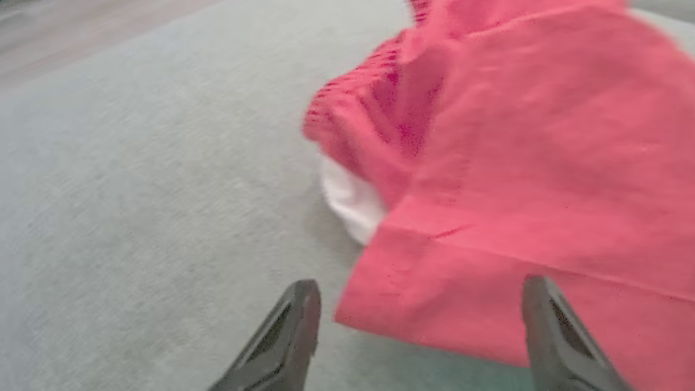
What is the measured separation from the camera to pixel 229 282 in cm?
23.7

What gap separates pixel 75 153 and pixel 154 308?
0.540ft

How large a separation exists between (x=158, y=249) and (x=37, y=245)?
83 mm

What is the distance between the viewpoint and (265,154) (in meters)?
0.30

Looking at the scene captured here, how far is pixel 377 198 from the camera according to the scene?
8.41 inches

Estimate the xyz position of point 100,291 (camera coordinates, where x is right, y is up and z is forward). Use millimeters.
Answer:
(-120, -48, 257)

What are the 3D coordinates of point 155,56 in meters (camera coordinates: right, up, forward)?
(-0.154, 0.112, 0.444)

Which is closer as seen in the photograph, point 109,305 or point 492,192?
point 492,192

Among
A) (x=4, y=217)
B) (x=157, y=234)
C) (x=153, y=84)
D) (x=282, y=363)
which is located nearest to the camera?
(x=282, y=363)

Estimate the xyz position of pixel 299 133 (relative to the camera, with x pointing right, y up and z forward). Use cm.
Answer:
(-2.7, 3.6, 30.9)

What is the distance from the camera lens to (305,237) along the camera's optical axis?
0.802ft

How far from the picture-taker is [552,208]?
148mm

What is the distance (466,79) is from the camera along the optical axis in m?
0.17

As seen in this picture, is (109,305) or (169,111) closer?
(109,305)

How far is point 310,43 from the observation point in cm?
40.7

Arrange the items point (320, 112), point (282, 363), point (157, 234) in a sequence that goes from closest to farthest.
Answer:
1. point (282, 363)
2. point (320, 112)
3. point (157, 234)

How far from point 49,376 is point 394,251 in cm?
17.6

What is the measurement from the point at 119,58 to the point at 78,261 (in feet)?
0.79

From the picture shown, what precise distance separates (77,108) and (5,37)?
5.288 ft

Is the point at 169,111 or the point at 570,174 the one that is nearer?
the point at 570,174

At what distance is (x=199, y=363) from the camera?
8.30 inches

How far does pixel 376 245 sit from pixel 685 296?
0.09 metres

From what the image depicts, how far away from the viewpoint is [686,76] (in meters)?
0.16
